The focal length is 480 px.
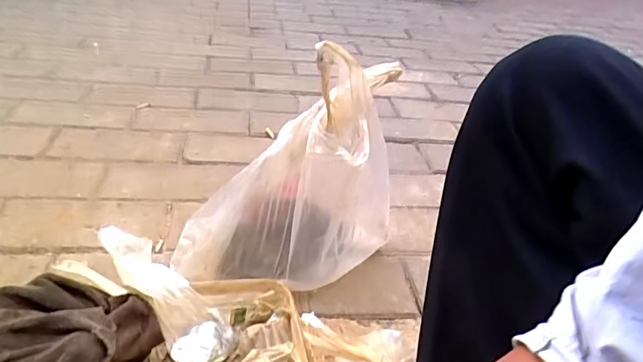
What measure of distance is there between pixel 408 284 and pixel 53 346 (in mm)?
539

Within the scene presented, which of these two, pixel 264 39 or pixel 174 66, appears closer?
pixel 174 66

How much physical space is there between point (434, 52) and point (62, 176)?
1603 mm

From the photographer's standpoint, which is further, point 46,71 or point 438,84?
point 438,84

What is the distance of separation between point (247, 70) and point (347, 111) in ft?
3.424

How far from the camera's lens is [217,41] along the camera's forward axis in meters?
1.915

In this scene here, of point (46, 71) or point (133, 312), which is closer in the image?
point (133, 312)

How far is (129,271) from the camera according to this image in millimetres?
581

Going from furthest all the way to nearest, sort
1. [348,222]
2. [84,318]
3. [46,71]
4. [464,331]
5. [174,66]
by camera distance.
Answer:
[174,66], [46,71], [348,222], [84,318], [464,331]

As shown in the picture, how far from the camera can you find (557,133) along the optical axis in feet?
1.150

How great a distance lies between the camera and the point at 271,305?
62.7cm

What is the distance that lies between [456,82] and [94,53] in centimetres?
126.2

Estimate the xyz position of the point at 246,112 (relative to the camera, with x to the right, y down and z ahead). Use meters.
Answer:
(-0.203, -0.185, 1.303)

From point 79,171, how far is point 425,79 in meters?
1.197

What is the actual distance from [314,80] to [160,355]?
1.181 metres

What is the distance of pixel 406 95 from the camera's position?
153.3 centimetres

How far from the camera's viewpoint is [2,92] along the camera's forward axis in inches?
51.32

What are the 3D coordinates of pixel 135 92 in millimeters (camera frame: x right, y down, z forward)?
(-530, -251, 1360)

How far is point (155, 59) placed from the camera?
166.1 cm

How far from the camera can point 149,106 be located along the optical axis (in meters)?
1.308

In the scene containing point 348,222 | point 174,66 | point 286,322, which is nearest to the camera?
point 286,322

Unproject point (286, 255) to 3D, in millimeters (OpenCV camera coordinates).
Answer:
(-55, 116, 752)

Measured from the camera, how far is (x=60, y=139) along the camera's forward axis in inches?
43.16
